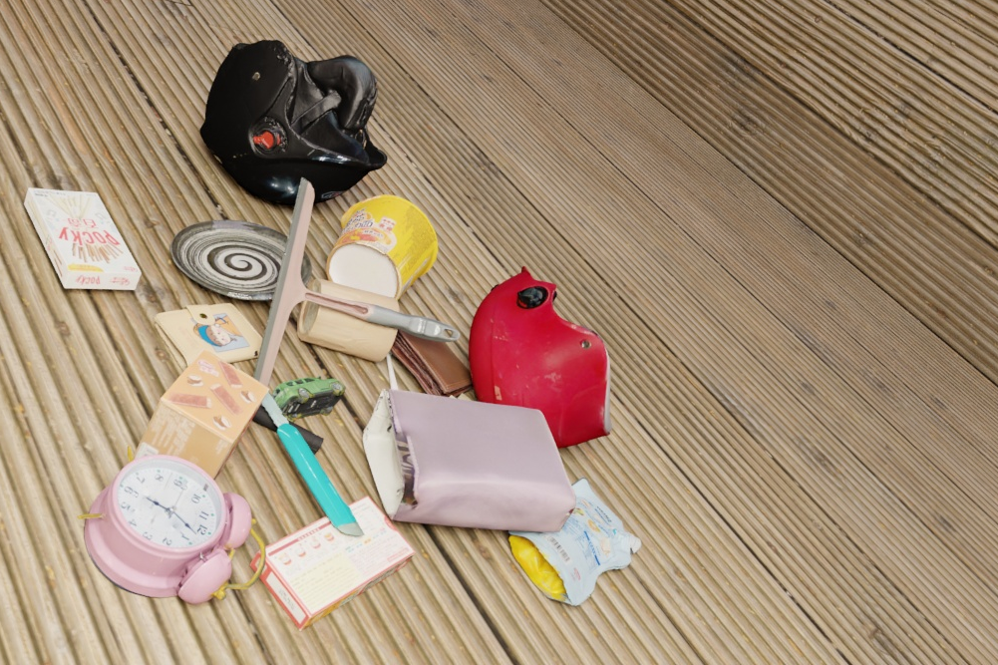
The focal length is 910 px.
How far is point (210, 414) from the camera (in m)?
0.832
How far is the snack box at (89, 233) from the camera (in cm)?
103.7
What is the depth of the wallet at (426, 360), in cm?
118.1
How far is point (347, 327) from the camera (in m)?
1.104
